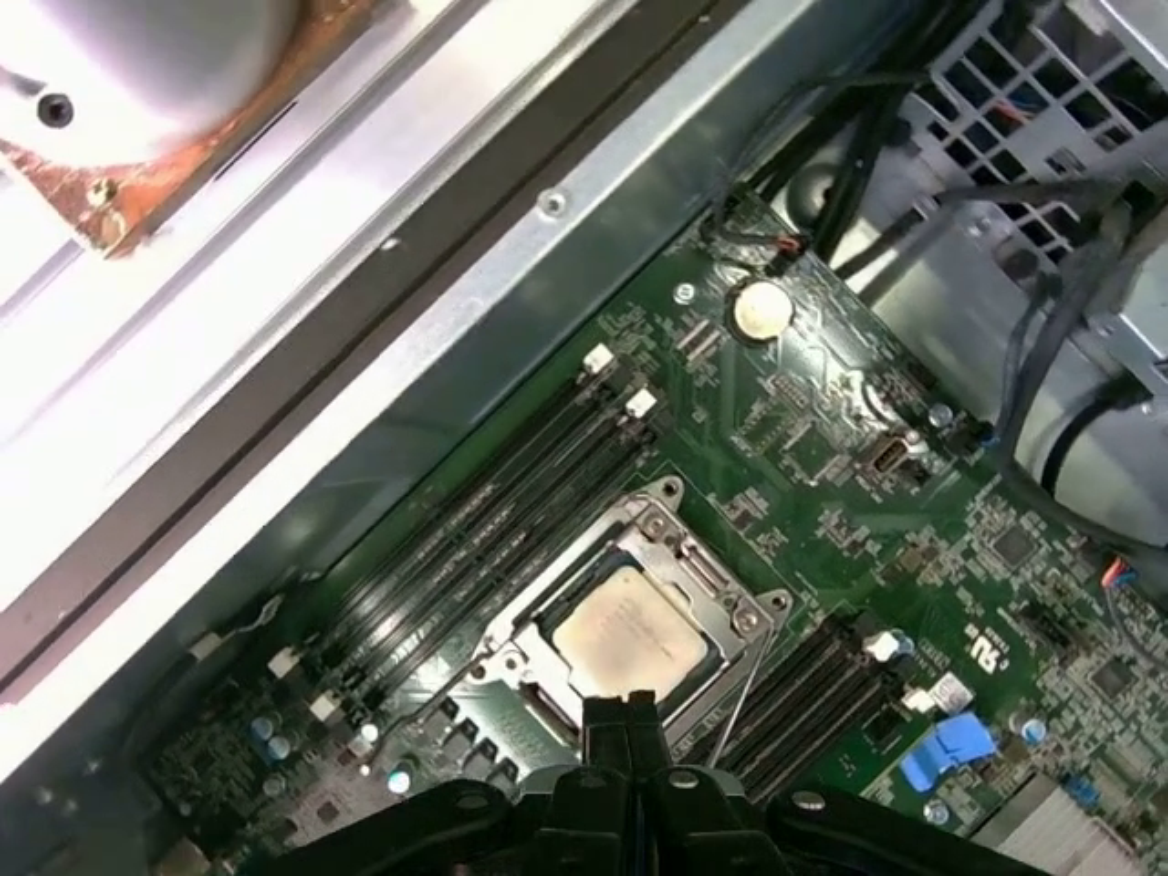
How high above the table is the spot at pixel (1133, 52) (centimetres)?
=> 9.1 cm.
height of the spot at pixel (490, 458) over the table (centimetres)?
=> 2.0 cm.
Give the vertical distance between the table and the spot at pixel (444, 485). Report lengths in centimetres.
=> 2.0 cm.
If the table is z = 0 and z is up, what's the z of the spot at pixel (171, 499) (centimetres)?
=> 16.9 cm.
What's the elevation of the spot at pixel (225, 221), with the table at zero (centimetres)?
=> 0.0 cm.
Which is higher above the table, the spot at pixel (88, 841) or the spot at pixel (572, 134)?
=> The spot at pixel (572, 134).
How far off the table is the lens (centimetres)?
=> 27.5 cm.
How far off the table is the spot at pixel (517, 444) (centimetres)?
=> 2.1 cm.
